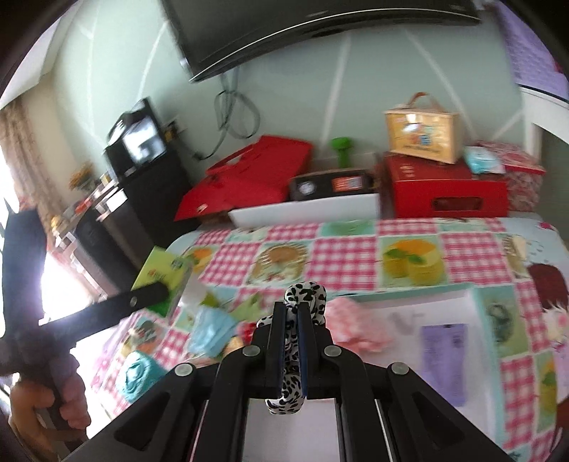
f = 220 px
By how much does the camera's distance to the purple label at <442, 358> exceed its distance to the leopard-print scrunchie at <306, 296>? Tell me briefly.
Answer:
Around 4.3 cm, I think.
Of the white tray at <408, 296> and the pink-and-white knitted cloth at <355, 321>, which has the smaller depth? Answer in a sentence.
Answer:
It's the pink-and-white knitted cloth.
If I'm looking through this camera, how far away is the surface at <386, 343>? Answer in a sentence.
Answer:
It's about 21.1 cm away.
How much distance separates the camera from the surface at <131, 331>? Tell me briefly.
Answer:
About 38.5 cm.
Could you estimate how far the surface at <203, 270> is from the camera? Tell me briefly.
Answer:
About 47.8 cm.
